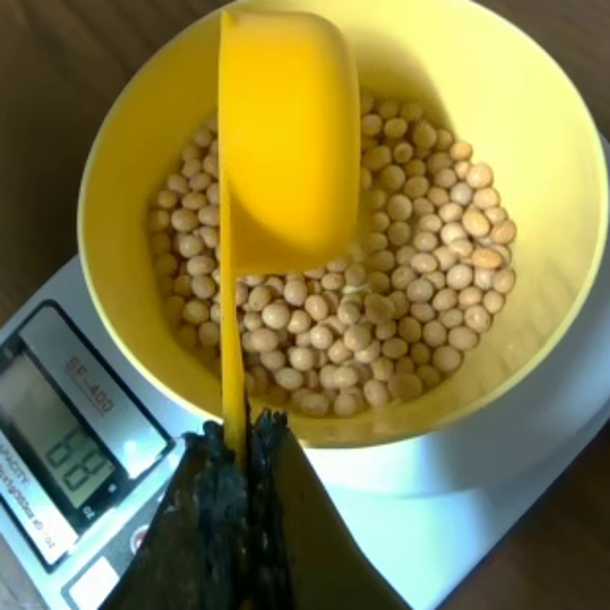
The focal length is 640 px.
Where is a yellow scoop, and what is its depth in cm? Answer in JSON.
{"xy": [290, 126], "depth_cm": 12.5}
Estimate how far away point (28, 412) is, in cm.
20.8
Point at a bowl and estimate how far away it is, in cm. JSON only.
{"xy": [447, 56], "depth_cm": 16.8}
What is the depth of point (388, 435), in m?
0.142
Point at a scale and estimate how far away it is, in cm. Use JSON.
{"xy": [58, 427], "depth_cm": 20.4}
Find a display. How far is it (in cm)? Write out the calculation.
Position in the image: (79, 467)
Edges: (29, 445), (71, 413)
Size in pixels = sqrt((71 - 29)^2 + (445 - 413)^2) = 53 px
Physical size: about 1.7 cm
Distance from the camera = focal length * physical size / size in pixels = 640 * 1.7 / 53 = 20.5 cm
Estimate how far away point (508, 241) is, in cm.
16.6
